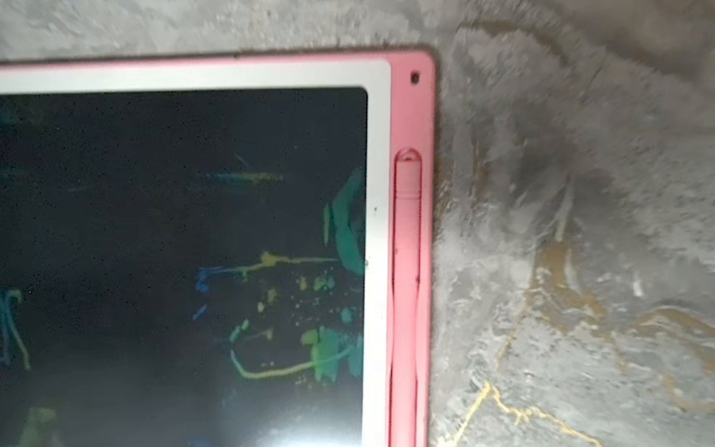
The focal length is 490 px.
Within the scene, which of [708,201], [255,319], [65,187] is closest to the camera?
[708,201]

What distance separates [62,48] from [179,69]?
5.8 cm

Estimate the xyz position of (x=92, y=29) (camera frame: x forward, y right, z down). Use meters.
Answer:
(0.219, -0.110, -0.077)

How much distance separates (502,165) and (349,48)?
0.232 feet

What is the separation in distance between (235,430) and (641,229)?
0.553 feet

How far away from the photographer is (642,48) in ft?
0.509

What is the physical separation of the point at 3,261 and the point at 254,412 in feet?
0.426

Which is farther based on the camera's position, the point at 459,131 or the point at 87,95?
the point at 87,95

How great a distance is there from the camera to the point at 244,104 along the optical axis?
19.7cm

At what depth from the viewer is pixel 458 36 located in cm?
17.3

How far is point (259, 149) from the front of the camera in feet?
0.641

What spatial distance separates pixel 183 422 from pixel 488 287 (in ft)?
0.441

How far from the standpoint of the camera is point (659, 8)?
0.502 feet

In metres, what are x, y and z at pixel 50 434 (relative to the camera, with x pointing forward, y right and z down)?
(0.229, -0.132, 0.085)

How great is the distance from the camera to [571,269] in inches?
6.47

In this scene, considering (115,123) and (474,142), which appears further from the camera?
(115,123)

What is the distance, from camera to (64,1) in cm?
22.2

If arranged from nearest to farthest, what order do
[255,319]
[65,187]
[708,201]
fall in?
[708,201] < [255,319] < [65,187]

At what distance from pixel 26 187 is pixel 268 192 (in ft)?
0.369

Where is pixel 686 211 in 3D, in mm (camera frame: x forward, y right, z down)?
(153, 109, -4)

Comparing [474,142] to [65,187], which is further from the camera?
[65,187]

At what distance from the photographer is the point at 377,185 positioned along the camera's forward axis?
0.182 meters

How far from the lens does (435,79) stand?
17.5 cm
